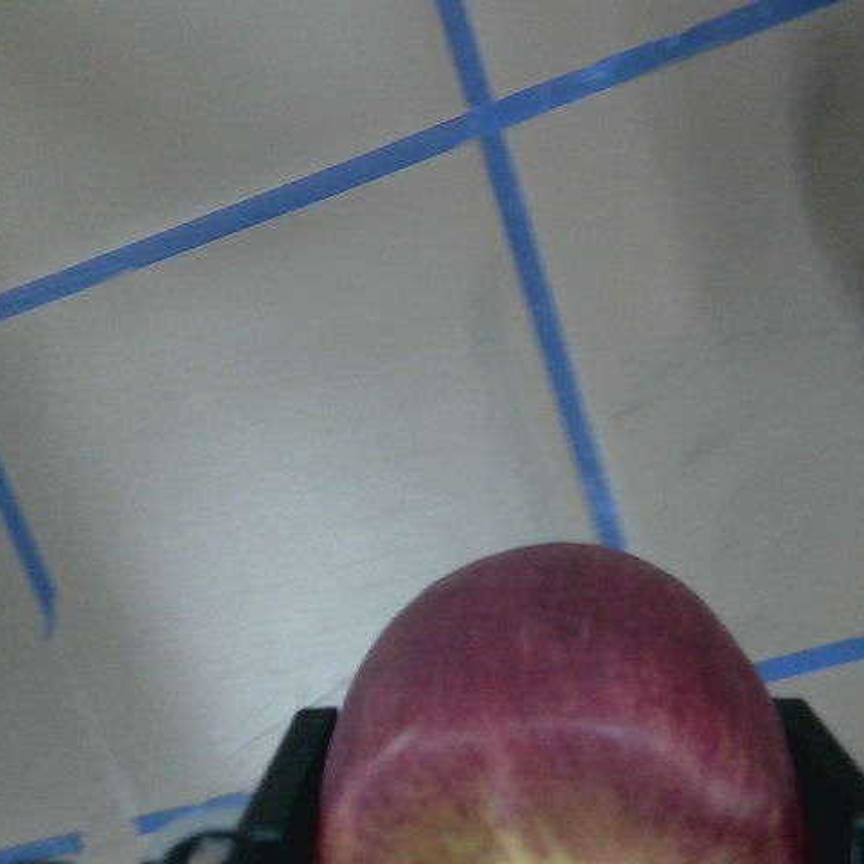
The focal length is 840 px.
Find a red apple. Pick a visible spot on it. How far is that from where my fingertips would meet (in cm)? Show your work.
Where the fingertips would meet: at (545, 733), depth: about 16.0 cm
Red apple: at (555, 710), depth: about 11.9 cm
Forward = object depth - fingertip depth = 11.9 - 16.0 = -4.1 cm
Right of the fingertips: about -0.2 cm
Down from the fingertips: about -1.8 cm
Straight-line distance = sqrt(forward^2 + right^2 + down^2) = sqrt((-4.1)^2 + (-0.2)^2 + (-1.8)^2) = 4.5 cm
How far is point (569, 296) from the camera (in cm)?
31.5
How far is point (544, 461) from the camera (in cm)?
32.9
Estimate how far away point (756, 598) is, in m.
0.332
